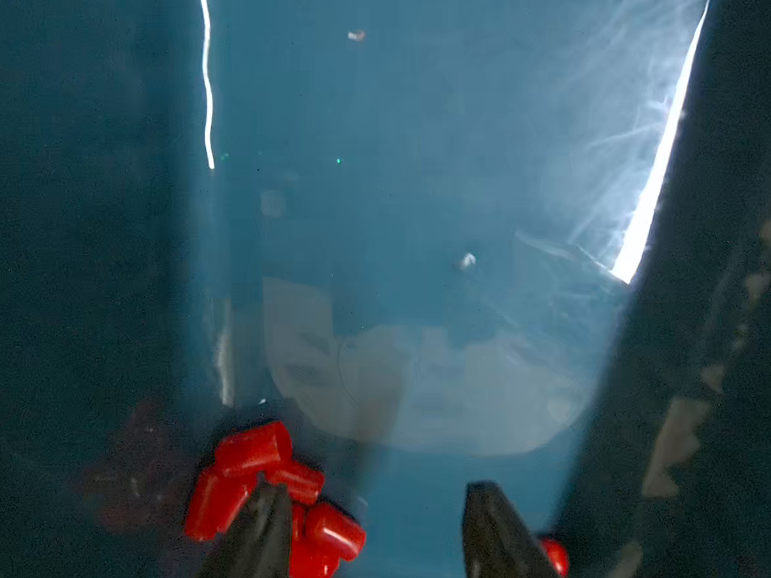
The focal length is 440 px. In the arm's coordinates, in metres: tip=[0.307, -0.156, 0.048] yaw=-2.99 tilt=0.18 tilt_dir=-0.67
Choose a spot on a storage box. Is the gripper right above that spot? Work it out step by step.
Storage box: at (432, 136)
Spot straight below the gripper: (391, 393)
Gap right in the image ≈ 0.009 m
Gap up in the image ≈ 0.068 m
Image right, in the arm's axes = (cos(yaw), sin(yaw)) = (cos(-2.99), sin(-2.99)) = (-0.989, -0.151)
Image up, in the arm's axes = (-sin(yaw), cos(yaw)) = (0.151, -0.989)
Move = gap right × image right + gap up × image up = 0.009 × (-0.989, -0.151) + 0.068 × (0.151, -0.989) = (0.001, -0.069) m
New position = tip + move = (0.307, -0.156) + (0.001, -0.069) = (0.308, -0.225) m
Distance to move = √(0.001² + (-0.069)²) = 0.069 m
Lined up (within 0.02 m)? 0.069 ≥ 0.02, so no
